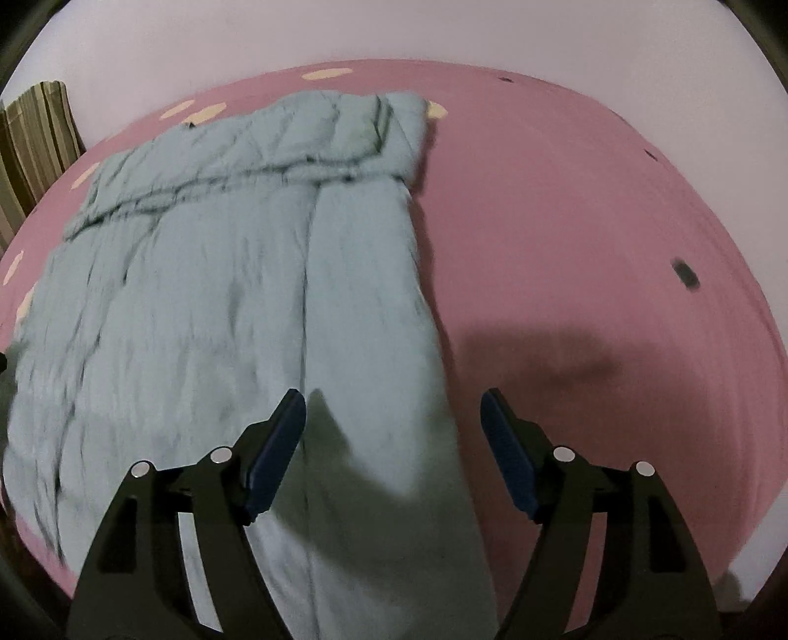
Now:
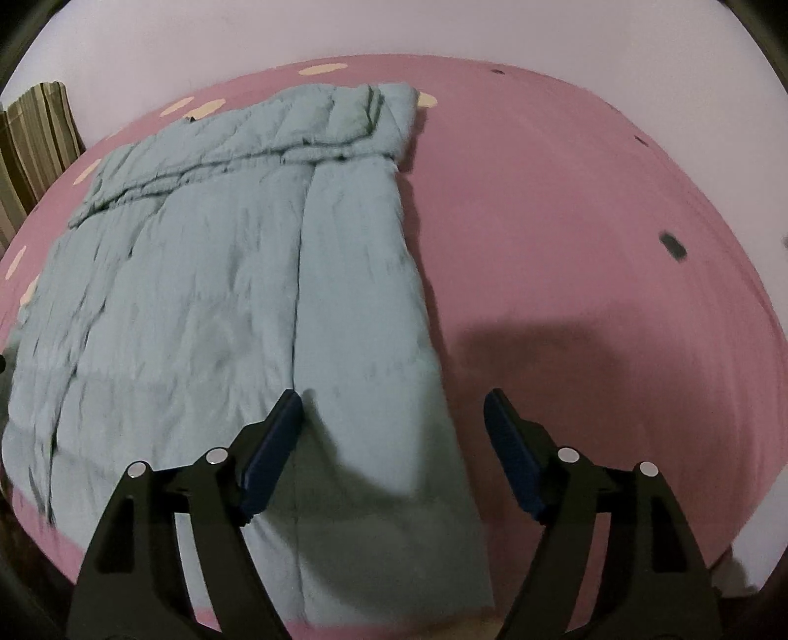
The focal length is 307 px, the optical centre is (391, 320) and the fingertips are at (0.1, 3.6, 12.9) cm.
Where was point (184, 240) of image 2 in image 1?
[180, 270]
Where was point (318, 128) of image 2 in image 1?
[323, 143]
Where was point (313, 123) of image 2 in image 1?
[318, 137]
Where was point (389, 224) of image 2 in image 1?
[402, 262]
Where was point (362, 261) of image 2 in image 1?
[372, 307]
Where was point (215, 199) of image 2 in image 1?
[213, 222]
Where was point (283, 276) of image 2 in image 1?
[288, 321]
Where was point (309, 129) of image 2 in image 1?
[313, 144]
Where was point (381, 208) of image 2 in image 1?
[392, 241]
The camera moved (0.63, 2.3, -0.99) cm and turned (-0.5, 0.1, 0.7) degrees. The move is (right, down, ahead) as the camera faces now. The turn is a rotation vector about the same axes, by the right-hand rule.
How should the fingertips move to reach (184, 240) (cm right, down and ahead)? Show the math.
Match in image 1: (180, 270)
Lens distortion: too large to triangulate
Depth ≈ 17.1 cm
Right of the camera ≈ -14.3 cm
Down from the camera ≈ -5.5 cm
Offset = (right, down, depth) − fingertips = (-14.3, -5.5, 17.1) − (0.1, 3.6, 12.9) = (-14.4, -9.1, 4.2) cm
Between the fingers? no
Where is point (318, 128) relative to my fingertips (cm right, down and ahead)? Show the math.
Match in image 1: (323, 143)
Lens distortion: too large to triangulate
Depth ≈ 24.2 cm
Right of the camera ≈ -6.9 cm
Down from the camera ≈ -18.1 cm
Offset = (right, down, depth) − fingertips = (-6.9, -18.1, 24.2) − (0.1, 3.6, 12.9) = (-7.0, -21.7, 11.3) cm
Between the fingers? no
